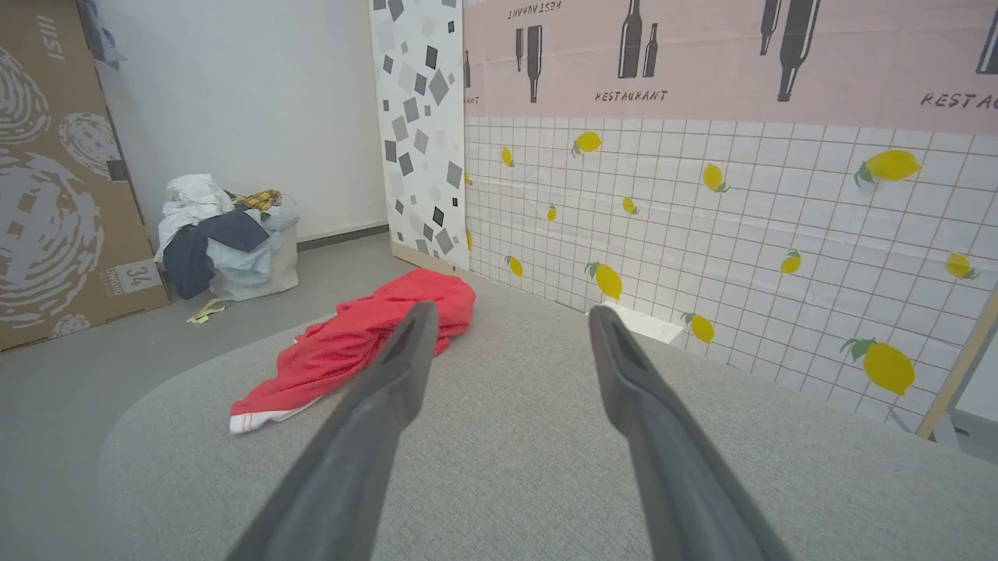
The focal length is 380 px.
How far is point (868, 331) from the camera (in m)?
0.693
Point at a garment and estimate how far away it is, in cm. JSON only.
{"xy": [185, 258], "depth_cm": 127.8}
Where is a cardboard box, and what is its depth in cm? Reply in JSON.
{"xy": [81, 281], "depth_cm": 123.3}
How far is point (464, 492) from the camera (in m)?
0.270
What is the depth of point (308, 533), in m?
0.051
